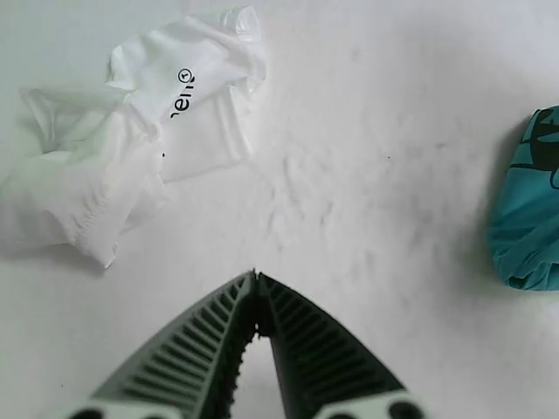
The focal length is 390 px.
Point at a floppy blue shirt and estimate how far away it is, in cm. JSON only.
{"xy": [522, 230], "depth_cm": 27.2}
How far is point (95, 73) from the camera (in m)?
0.36
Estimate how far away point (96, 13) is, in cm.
37.9
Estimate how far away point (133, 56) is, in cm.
36.2
